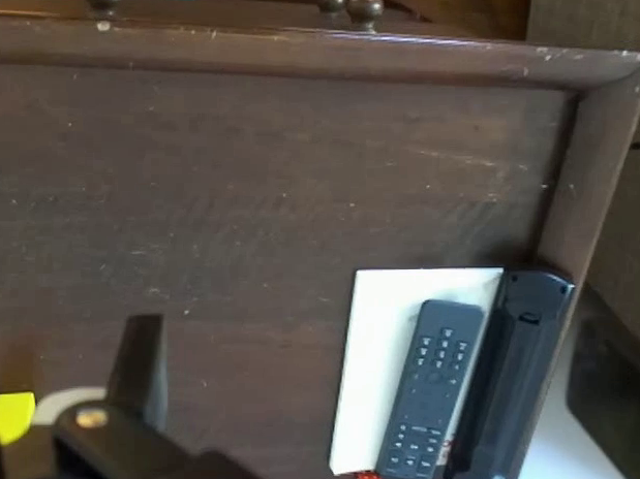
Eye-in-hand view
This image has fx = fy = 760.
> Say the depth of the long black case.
55.9 cm
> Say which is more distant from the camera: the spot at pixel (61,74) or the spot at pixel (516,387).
the spot at pixel (516,387)
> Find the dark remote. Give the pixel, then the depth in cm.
(431,392), 56.8 cm
